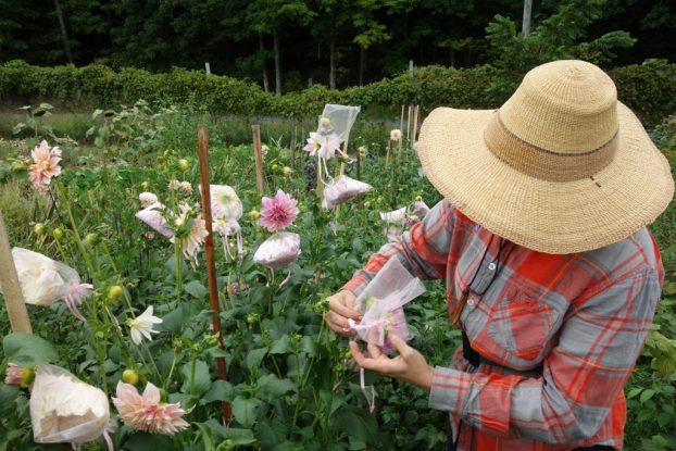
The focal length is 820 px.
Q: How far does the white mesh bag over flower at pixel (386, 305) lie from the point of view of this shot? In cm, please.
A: approx. 161 centimetres
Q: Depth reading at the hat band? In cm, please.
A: approx. 146 centimetres
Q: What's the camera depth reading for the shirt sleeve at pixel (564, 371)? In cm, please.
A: approx. 152 centimetres
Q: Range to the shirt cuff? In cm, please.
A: approx. 159 centimetres
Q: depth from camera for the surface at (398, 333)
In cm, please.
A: approx. 159 centimetres
